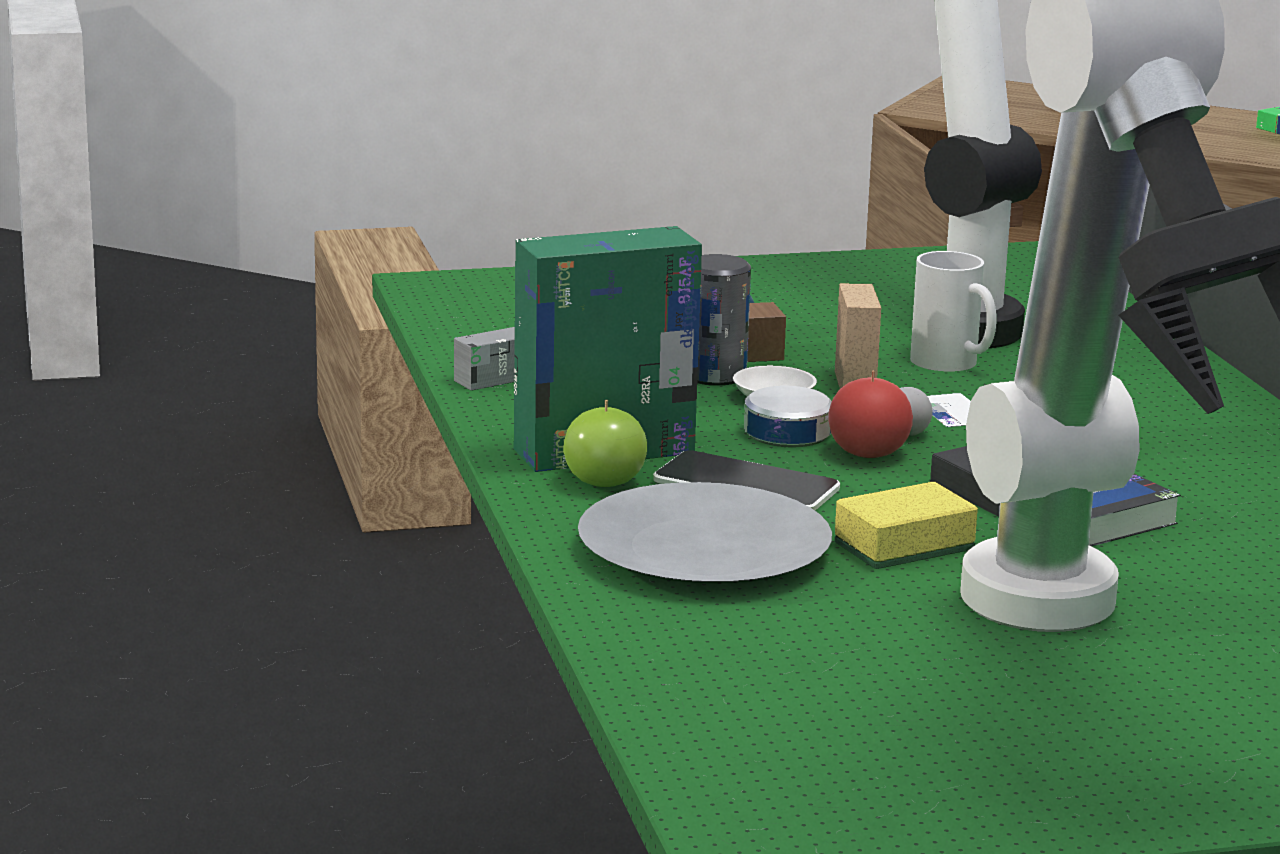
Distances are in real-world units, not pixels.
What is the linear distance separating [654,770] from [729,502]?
1.595 feet

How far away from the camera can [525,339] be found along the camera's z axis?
7.715 feet

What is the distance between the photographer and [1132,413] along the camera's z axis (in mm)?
2047

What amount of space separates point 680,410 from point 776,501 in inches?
6.87

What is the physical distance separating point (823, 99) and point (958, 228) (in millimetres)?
2532

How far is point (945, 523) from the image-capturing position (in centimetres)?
219.7

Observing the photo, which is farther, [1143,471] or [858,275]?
[858,275]

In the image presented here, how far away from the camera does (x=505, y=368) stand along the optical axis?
8.484 ft

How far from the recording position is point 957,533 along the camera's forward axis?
86.91 inches

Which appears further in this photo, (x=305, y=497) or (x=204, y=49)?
(x=204, y=49)

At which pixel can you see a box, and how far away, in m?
[857,333], 2.556 m

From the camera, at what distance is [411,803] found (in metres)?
3.624

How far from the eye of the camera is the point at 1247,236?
69.83 inches

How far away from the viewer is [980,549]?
7.004 ft

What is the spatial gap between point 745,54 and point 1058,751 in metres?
3.526

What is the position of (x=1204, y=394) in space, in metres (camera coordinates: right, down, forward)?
(0.387, -0.022, 1.756)

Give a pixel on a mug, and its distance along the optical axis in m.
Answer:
(950, 311), 2.641 m

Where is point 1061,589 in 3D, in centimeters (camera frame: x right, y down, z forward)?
(33.9, 13.1, 206.2)

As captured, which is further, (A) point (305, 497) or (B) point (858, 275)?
(A) point (305, 497)
